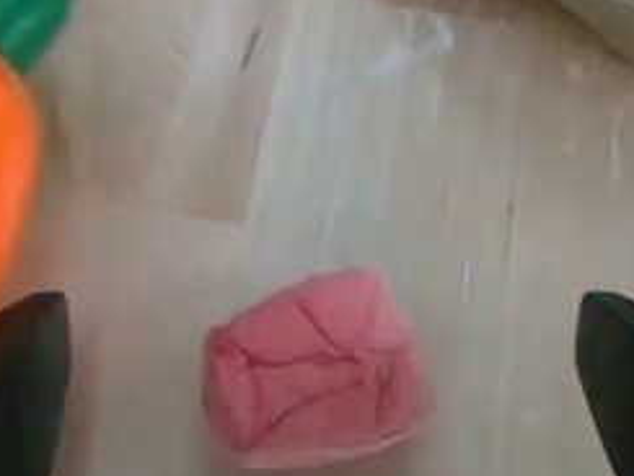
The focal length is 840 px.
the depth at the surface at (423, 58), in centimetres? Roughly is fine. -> 15 cm.
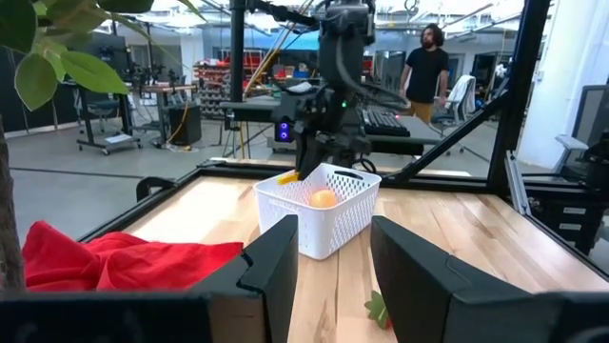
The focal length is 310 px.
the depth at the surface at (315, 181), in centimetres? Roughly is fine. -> 60 cm.
